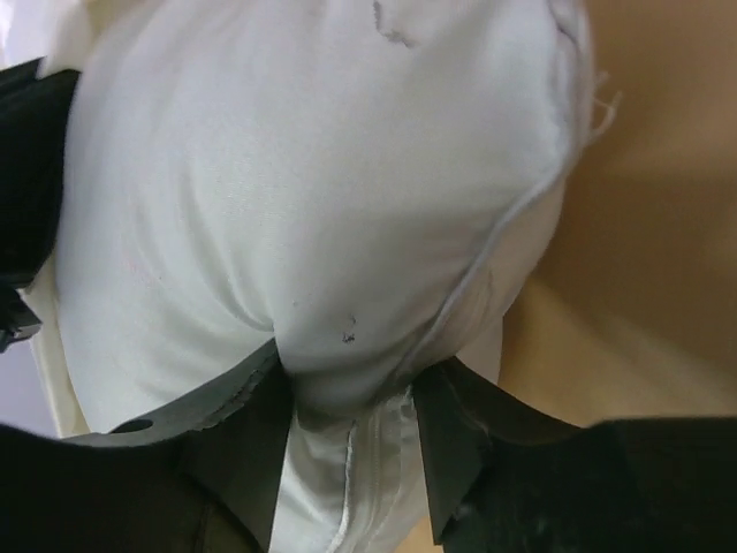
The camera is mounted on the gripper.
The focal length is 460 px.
Is the spot at pixel x=105, y=326 nearer to the point the photo was taken from than the spot at pixel x=472, y=533?
=> No.
Estimate the true distance between the spot at pixel x=328, y=486 and the spot at pixel x=119, y=377.
=> 4.1 inches.
depth check: the spot at pixel x=252, y=434 vs the spot at pixel x=328, y=486, which is farther
=> The spot at pixel x=328, y=486.
From this vantage point, how far off is the spot at pixel x=119, y=377?
=> 7.2 inches.
Estimate the distance that separates the spot at pixel x=105, y=326 and the spot at pixel x=469, y=204.
=> 6.0 inches.
camera to the spot at pixel x=469, y=204 distance pls
=> 4.0 inches.
